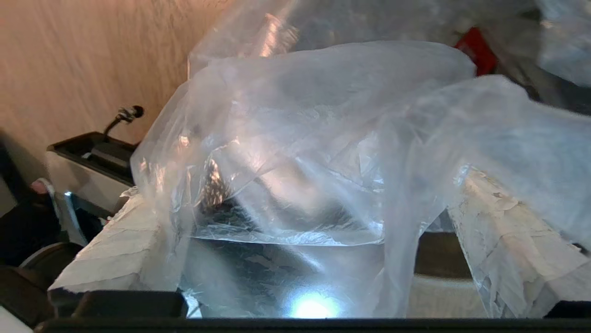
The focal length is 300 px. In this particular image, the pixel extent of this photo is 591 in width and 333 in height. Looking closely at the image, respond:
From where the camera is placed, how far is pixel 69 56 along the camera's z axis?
77.0 centimetres

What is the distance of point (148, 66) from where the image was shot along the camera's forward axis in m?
0.657

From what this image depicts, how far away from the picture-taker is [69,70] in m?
0.806

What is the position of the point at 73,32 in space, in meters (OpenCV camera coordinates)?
(-0.539, -0.327, 0.713)

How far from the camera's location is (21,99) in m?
1.012

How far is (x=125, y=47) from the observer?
0.661m

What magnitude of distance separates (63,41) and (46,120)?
39.8 cm

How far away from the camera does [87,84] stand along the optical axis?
0.803m

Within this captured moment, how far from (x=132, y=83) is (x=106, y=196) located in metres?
0.347

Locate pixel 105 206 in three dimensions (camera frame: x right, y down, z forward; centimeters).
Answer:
(-33.1, 6.8, 51.3)

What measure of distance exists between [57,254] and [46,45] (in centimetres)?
59.9

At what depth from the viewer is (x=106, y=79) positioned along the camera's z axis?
75.1 centimetres

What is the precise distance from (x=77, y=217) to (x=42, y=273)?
196mm

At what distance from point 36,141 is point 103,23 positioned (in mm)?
782

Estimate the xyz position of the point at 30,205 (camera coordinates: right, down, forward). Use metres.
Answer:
(-1.180, 0.167, 1.307)

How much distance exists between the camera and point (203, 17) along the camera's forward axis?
530mm

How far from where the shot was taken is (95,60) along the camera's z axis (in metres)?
0.734

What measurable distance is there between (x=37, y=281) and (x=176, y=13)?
0.497m
